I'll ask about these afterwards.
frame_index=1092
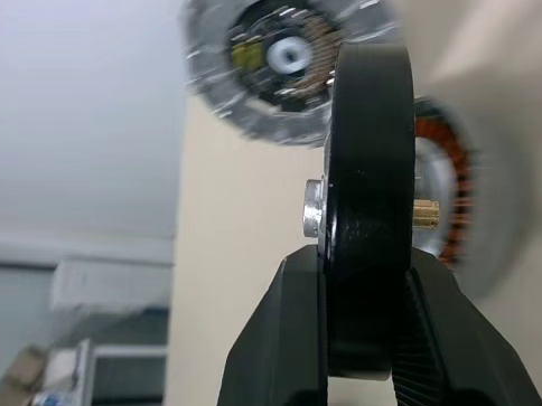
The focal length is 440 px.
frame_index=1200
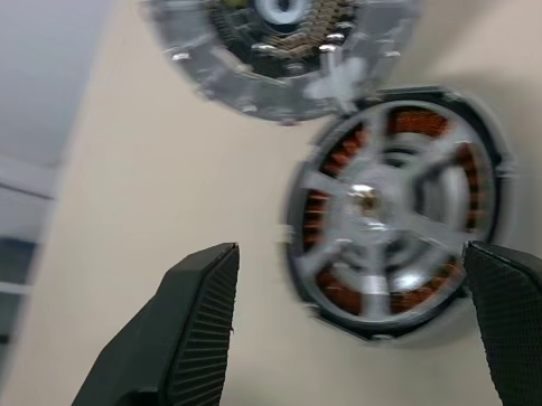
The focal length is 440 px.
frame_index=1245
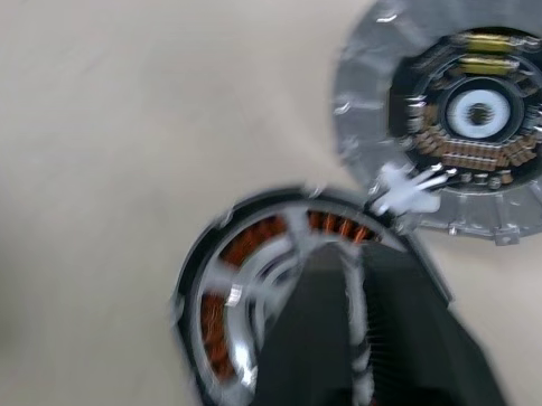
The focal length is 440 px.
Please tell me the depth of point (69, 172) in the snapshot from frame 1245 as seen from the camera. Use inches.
Somewhere near 7 inches.

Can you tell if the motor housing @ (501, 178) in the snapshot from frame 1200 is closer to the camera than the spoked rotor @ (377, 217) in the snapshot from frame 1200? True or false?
true

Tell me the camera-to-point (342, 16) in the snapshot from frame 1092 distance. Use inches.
7 inches, roughly.

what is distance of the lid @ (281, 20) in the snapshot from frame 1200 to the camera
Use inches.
Roughly 6 inches from the viewpoint.

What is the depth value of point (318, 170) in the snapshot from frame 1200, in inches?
Point (318, 170) in the snapshot from frame 1200 sits about 7 inches away.

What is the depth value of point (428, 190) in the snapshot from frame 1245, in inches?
The camera is 6 inches from point (428, 190) in the snapshot from frame 1245.

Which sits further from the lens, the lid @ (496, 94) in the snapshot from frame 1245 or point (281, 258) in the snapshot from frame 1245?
Point (281, 258) in the snapshot from frame 1245 is more distant.

